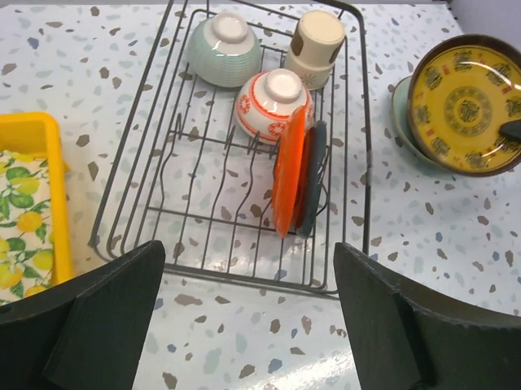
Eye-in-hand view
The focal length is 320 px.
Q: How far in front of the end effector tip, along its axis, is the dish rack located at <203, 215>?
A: Approximately 17.2 centimeters.
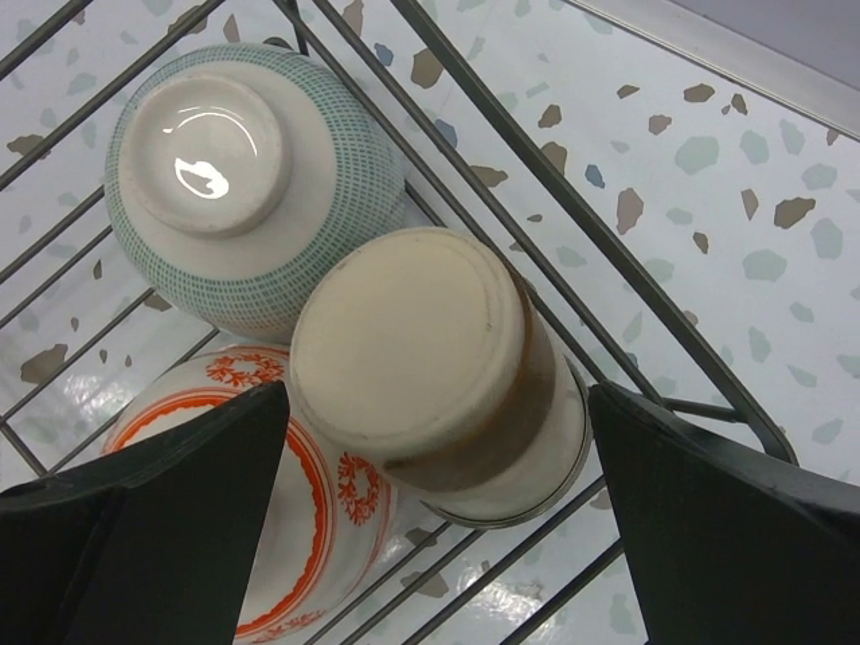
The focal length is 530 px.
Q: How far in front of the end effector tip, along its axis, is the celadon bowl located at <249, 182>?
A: Approximately 5.1 centimeters.
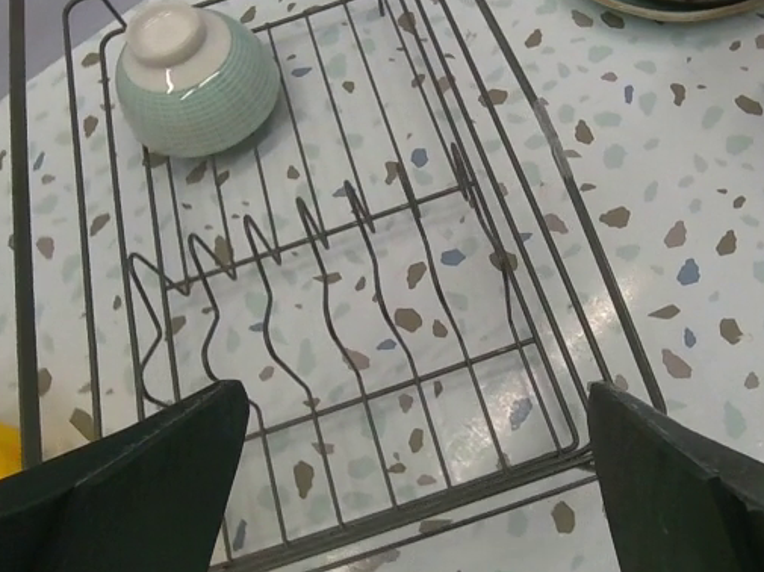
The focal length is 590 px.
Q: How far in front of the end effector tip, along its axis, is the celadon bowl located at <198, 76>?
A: Approximately 27.2 centimeters.
